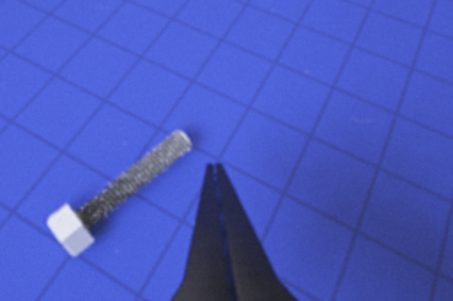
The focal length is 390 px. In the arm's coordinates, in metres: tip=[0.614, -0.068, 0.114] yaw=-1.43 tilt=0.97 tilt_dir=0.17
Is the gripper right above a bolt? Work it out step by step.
Bolt: at (78, 223)
Spot straight below the gripper: (208, 226)
Error right in the picture ≈ -0.053 m
Error up in the picture ≈ -0.004 m
Picture right, in the arm's axes = (cos(yaw), sin(yaw)) = (cos(-1.43), sin(-1.43)) = (0.140, -0.990)
Picture up, in the arm's axes = (-sin(yaw), cos(yaw)) = (0.990, 0.140)
Move = error right × picture right + error up × picture up = -0.053 × (0.140, -0.990) + (-0.004) × (0.990, 0.140) = (-0.011, 0.052) m
Target = tip + move = (0.614, -0.068) + (-0.011, 0.052) = (0.603, -0.016) m
Distance to move = √((-0.011)² + 0.052²) = 0.053 m
Lined up (within 0.02 m)? 0.053 ≥ 0.02, so no
